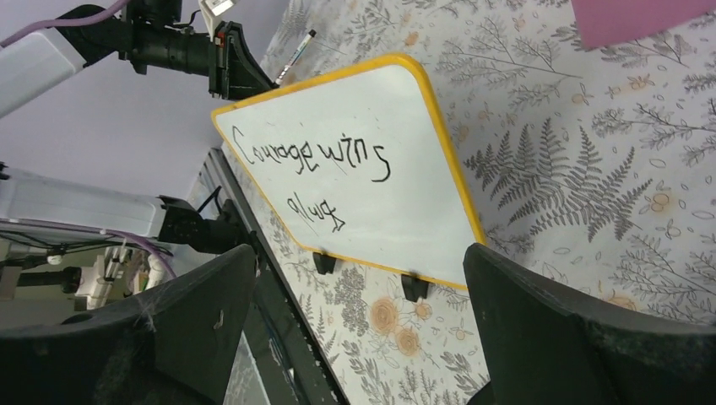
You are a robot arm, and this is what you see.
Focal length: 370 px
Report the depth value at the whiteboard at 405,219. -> 31.1 centimeters
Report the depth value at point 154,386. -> 7.9 centimeters
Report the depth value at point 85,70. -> 68.1 centimeters
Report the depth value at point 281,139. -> 35.4 centimeters
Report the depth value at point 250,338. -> 60.2 centimeters
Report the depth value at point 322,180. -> 35.6 centimeters
